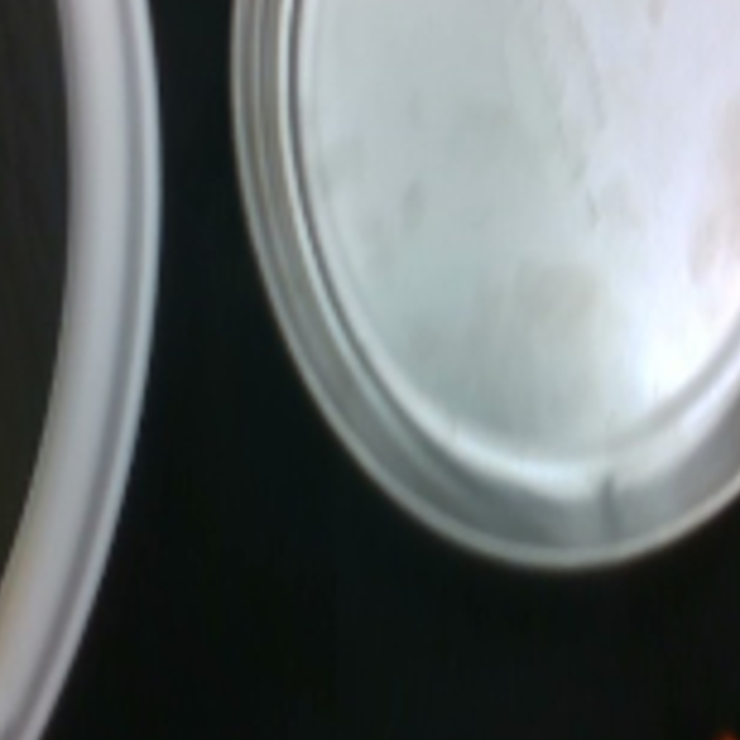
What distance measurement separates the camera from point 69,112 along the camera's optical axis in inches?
11.56

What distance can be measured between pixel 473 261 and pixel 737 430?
7.3cm

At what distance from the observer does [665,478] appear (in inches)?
11.83

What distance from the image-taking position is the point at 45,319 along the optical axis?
29.5 cm

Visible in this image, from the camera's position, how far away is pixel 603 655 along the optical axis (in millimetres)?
301

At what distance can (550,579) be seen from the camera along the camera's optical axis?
30.2 cm

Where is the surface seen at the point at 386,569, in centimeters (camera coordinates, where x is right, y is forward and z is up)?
(0.4, 30.3, -3.4)

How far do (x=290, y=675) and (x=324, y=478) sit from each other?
0.113 feet

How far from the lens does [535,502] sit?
30.0 cm

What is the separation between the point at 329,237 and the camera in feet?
1.00

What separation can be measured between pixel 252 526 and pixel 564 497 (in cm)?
8.0

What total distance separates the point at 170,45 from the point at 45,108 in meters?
0.03

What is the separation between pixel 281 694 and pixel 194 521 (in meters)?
0.04

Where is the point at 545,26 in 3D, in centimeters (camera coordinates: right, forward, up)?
(4.6, 30.7, 6.0)

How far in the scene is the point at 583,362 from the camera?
303mm

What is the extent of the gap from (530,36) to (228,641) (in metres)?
0.13

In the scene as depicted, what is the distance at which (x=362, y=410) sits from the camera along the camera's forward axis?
0.30 meters

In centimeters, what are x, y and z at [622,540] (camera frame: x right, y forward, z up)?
(6.4, 29.8, -2.9)
